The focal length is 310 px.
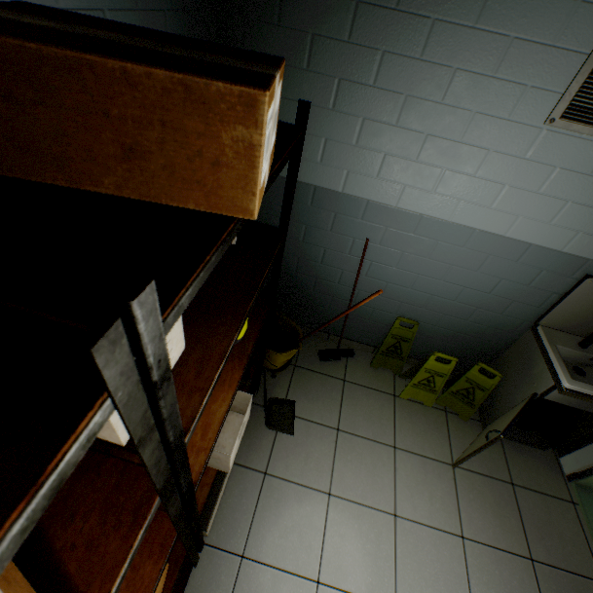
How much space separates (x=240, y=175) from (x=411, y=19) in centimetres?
167

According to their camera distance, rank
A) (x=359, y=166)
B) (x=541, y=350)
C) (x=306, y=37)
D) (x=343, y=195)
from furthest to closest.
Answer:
(x=541, y=350) → (x=343, y=195) → (x=359, y=166) → (x=306, y=37)

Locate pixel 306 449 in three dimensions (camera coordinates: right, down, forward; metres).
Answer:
(0.08, 1.24, 2.52)

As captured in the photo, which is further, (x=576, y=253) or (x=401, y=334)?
(x=401, y=334)

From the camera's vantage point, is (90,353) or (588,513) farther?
(588,513)

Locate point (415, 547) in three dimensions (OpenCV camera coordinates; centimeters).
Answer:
(83, 175, 218)

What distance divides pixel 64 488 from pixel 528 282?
294 centimetres

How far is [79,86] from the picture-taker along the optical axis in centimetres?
55

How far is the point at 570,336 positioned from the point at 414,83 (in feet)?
7.60

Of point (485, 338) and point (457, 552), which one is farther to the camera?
point (485, 338)

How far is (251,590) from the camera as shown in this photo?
6.14ft

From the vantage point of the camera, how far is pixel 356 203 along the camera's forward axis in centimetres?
231

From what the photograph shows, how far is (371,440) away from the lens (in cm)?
267

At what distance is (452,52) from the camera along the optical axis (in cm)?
166

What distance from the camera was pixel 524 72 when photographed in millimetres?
1657

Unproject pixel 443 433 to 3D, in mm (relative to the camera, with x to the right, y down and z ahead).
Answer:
(1327, 1241, 2832)

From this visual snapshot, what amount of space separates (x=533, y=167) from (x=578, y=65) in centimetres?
50

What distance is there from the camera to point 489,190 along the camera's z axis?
2063 mm

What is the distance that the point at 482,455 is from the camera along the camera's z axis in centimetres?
275

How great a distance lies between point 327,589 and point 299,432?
0.97 m

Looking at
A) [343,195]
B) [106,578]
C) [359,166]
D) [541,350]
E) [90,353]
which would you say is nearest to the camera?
[90,353]

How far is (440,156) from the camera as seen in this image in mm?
1995

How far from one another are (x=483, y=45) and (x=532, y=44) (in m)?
0.22
